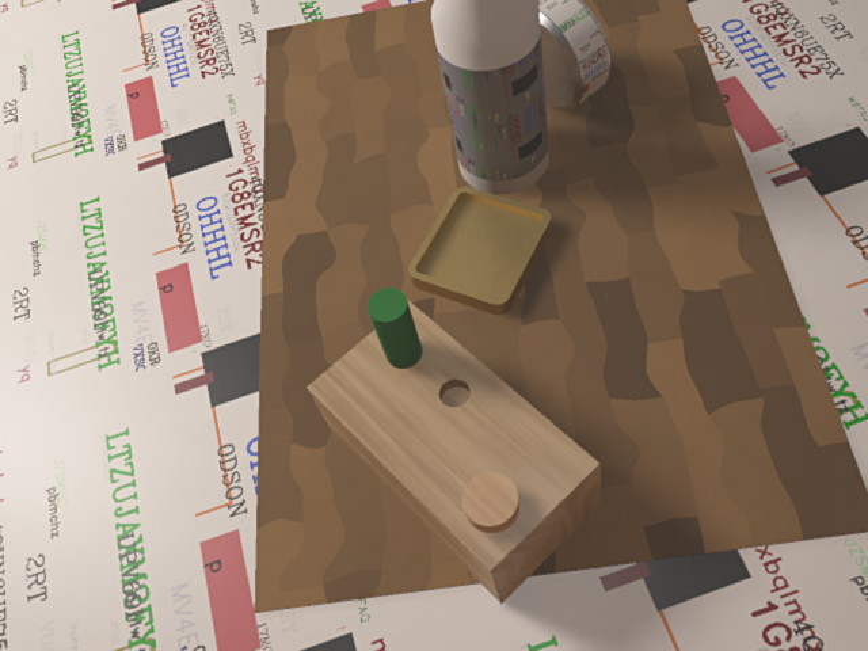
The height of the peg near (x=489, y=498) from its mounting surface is 1 cm.
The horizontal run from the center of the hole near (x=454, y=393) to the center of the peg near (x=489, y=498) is 7 cm.
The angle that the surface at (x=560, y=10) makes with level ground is 12 deg.
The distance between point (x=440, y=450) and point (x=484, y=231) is 20 cm.
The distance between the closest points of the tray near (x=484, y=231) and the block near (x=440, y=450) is 4 cm.
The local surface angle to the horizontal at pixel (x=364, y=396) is 0 deg.
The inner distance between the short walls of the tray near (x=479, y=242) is 7 cm.
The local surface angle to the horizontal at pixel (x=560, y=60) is 89 deg.
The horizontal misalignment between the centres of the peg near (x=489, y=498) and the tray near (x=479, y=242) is 21 cm.
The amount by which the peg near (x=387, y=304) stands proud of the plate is 5 cm.
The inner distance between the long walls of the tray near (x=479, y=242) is 7 cm.
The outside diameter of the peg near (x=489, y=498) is 3 cm.
